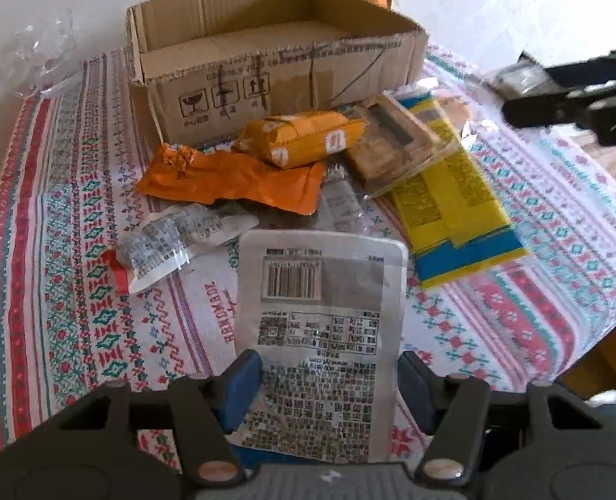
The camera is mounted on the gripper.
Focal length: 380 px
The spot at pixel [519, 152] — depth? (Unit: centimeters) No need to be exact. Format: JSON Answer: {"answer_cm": 30}
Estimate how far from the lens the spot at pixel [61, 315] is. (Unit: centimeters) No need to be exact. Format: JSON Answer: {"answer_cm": 20}
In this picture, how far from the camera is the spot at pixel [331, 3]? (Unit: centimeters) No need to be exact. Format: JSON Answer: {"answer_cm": 41}
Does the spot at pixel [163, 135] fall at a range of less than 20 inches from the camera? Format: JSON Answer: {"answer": true}
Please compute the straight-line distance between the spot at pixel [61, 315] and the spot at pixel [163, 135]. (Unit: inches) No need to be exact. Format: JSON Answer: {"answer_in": 6}
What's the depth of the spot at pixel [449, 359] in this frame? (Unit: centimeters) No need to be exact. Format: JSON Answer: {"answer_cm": 19}
